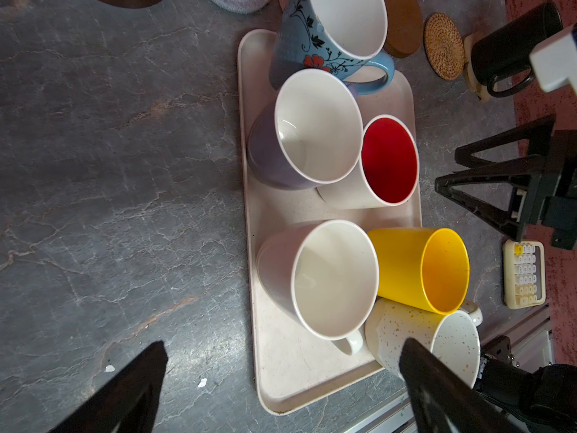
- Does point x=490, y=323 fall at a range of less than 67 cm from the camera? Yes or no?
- yes
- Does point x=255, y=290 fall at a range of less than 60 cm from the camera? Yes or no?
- yes
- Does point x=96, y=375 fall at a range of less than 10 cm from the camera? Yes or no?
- no
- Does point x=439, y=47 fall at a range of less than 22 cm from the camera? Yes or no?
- no
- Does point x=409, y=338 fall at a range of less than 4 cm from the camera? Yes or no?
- no
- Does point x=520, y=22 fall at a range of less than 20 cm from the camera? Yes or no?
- no
